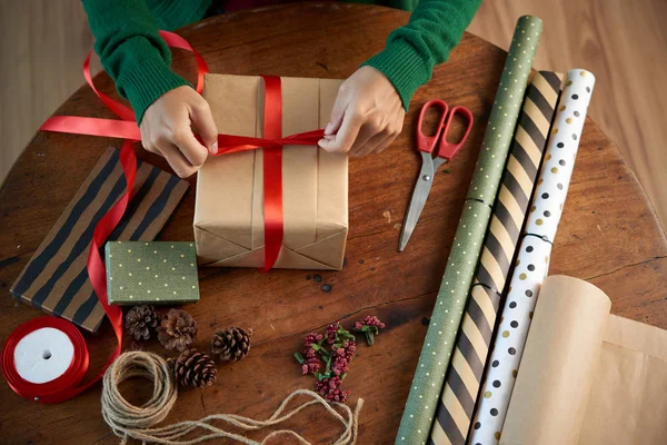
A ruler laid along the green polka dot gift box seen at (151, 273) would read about 101 mm.
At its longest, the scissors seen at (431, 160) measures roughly 189 mm.
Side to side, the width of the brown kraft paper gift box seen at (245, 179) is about 169 mm.
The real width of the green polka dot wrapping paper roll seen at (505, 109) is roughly 32 mm.
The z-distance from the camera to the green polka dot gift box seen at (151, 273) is 1127 mm.
